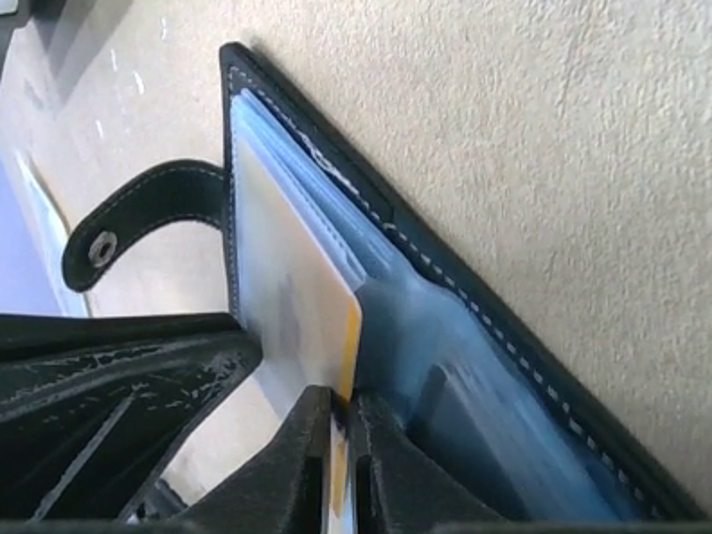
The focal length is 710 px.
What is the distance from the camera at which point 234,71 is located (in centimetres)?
14.8

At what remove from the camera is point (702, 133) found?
7.3cm

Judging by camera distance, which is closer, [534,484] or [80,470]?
[534,484]

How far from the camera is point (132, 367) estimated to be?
166 mm

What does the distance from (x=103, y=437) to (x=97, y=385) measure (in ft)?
0.06

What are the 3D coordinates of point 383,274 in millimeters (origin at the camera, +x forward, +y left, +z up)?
(124, -5, -1)

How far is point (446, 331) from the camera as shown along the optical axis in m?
0.12

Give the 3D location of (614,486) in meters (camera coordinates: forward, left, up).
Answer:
(0.094, -0.035, -0.030)

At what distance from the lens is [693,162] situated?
7.5cm

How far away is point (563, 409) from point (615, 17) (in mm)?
51

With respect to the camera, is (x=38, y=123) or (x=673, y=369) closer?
(x=673, y=369)

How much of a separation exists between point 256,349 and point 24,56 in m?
0.26

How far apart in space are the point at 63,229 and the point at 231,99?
1.069 ft

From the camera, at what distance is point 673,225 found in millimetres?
79

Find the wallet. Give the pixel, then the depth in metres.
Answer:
[509,322], 0.105 metres

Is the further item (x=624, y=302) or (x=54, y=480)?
(x=54, y=480)

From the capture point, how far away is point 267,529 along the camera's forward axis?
74mm

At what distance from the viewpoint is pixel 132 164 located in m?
0.26
